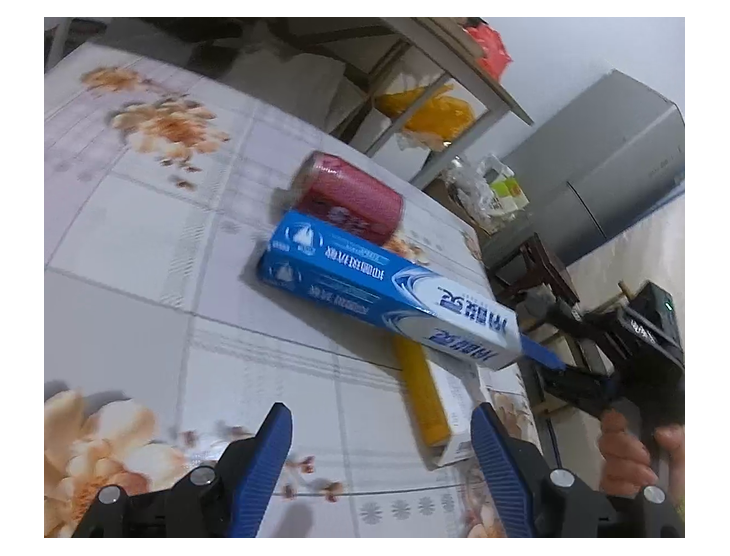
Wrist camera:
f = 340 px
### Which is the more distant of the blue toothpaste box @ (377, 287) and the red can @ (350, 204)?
the red can

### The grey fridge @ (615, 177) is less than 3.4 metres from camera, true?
yes

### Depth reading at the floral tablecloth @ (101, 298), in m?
approximately 0.14 metres

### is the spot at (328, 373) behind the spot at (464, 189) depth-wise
no

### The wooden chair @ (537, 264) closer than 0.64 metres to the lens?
no

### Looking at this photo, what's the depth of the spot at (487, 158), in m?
approximately 1.98 metres

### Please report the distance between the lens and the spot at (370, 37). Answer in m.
approximately 1.23 metres

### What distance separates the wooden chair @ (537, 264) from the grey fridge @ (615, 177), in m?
approximately 0.77 metres

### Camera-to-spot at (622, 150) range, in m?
approximately 1.28 metres

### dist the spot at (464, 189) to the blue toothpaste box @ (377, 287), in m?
approximately 1.39 metres

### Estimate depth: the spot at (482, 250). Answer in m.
approximately 1.79 metres

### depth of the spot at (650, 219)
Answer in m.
approximately 1.37 metres

